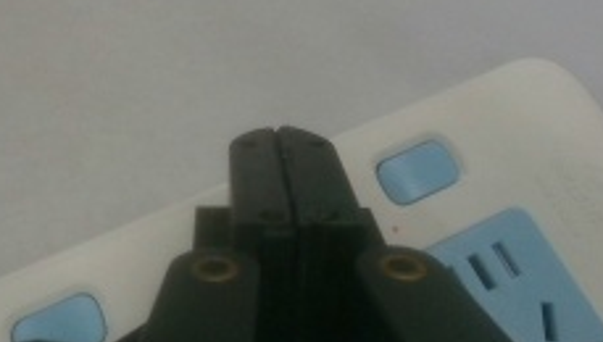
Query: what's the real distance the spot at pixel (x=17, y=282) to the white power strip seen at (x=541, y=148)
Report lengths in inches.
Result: 4.7 inches
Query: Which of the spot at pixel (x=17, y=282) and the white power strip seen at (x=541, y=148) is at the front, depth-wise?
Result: the spot at pixel (x=17, y=282)
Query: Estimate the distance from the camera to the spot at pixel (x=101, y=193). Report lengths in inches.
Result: 5.9 inches
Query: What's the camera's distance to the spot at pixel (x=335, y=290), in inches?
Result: 3.1 inches
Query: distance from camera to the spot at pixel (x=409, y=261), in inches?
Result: 3.0 inches
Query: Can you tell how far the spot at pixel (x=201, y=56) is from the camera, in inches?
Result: 6.7 inches
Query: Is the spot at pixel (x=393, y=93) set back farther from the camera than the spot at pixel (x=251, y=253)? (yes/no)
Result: yes
